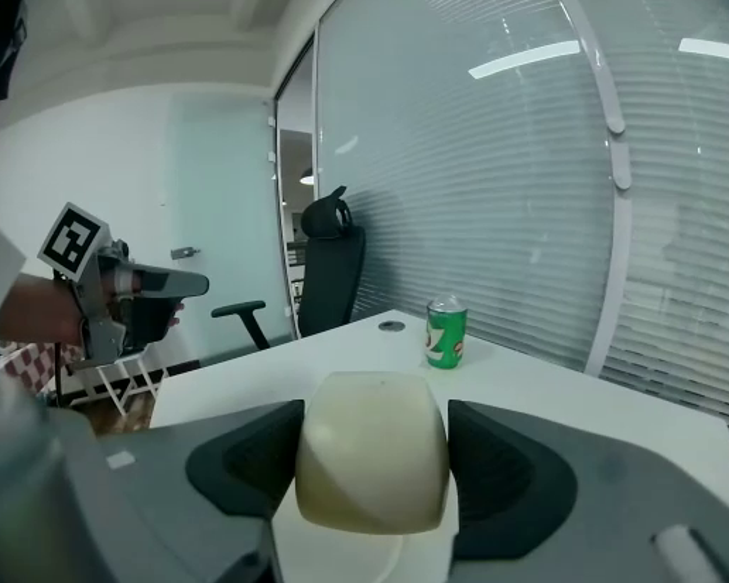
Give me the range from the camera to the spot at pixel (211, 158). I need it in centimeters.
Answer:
142.9 centimeters
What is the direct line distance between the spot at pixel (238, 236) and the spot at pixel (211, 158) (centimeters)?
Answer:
71.3 centimeters
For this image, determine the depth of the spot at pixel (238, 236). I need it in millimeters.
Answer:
1671 millimeters
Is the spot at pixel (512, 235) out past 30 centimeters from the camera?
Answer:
yes
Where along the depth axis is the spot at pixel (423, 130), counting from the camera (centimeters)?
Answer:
49.4 centimeters
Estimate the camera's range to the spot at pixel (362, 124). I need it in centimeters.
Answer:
68.0 centimeters
